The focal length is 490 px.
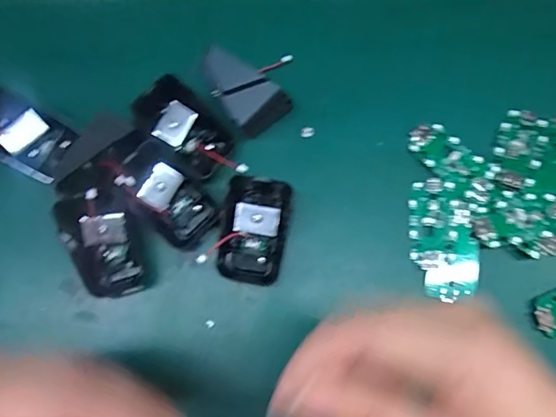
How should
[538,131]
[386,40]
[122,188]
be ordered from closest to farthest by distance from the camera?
[122,188], [538,131], [386,40]

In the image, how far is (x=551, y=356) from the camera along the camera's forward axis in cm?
33.7

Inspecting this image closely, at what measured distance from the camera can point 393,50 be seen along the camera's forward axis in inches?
16.71

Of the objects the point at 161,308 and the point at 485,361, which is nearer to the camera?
the point at 485,361

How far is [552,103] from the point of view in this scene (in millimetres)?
434

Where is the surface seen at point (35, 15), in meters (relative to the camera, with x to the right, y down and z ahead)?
(-0.185, -0.147, 0.374)

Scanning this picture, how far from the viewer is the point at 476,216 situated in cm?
34.0

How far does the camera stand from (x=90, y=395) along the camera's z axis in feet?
0.584

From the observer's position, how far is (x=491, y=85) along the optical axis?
435 millimetres

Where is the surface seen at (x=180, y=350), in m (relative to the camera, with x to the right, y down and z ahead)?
(-0.066, 0.095, 0.330)

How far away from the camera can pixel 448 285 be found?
338 millimetres

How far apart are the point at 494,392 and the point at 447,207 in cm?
20.8

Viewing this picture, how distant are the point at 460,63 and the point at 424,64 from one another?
0.106 feet

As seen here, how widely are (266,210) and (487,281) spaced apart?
0.539 feet

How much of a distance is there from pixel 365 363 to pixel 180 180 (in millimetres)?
213

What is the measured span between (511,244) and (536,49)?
0.199 meters

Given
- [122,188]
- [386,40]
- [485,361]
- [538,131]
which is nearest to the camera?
[485,361]

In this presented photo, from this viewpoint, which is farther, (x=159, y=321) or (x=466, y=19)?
(x=466, y=19)

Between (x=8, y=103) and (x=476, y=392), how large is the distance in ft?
1.086

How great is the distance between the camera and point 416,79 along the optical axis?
43.4 cm

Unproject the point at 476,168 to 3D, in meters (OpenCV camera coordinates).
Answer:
(0.143, -0.029, 0.353)

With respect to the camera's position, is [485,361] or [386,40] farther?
[386,40]

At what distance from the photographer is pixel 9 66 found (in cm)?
37.7
